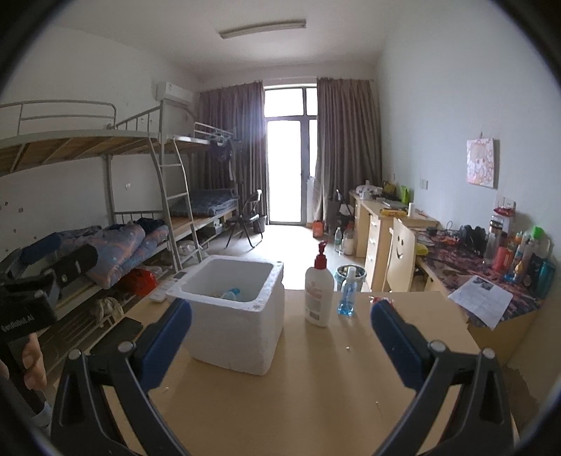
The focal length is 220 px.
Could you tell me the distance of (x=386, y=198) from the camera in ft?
8.097

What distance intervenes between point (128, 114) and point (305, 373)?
3243mm

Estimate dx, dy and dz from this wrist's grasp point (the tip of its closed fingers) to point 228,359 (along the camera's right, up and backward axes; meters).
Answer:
(-0.095, -0.175, -0.201)

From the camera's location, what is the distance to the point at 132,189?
2.347 meters

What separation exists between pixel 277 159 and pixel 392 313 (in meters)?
3.816

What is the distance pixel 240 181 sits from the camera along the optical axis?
3.627 m

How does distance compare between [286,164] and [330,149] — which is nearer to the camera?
[330,149]

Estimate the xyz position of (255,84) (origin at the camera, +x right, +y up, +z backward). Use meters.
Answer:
(-0.466, 2.765, -3.091)

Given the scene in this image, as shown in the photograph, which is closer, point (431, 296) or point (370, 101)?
point (431, 296)

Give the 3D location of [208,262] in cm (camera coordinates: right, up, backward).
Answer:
(-15.3, -4.8, -43.7)

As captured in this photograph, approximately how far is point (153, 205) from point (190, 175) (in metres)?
1.150

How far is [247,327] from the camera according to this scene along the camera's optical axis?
292 millimetres

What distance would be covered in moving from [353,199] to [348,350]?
2.943 metres

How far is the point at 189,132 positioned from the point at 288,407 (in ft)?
14.002

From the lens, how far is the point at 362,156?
10.506ft

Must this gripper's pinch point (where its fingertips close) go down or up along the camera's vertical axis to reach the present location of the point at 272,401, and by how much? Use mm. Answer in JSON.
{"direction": "down", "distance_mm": 230}

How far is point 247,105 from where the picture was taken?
3.236 metres

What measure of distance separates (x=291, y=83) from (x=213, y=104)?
1.476 m

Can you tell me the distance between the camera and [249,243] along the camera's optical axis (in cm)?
311.1

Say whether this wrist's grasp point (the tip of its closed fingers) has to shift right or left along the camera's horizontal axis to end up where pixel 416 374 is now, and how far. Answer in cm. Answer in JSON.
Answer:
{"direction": "right", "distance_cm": 5.1}

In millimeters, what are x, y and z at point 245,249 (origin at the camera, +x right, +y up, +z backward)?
(-476, -141, -2887)

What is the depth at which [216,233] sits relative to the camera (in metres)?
3.135

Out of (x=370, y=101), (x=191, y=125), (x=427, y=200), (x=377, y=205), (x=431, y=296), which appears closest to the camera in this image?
(x=431, y=296)

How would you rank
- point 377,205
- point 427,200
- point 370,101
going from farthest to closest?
point 370,101
point 377,205
point 427,200

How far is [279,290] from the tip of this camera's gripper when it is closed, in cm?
27.8

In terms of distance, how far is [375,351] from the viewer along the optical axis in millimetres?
372

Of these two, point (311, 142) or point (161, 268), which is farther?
point (311, 142)
